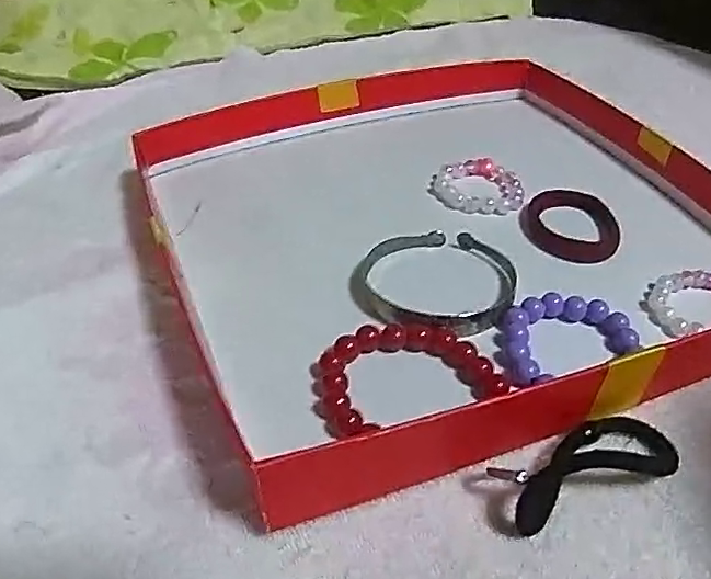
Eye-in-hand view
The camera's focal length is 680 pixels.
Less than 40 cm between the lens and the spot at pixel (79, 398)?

yes

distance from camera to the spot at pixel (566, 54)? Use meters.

Depth: 0.569 m.

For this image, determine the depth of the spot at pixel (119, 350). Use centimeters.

Maybe 26.5 cm.

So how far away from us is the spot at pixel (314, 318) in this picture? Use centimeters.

It's about 26.3 cm away.

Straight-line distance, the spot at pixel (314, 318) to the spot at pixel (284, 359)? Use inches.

1.0 in or so.

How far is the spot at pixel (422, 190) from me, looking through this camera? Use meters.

It's roughly 0.339 m from the lens.

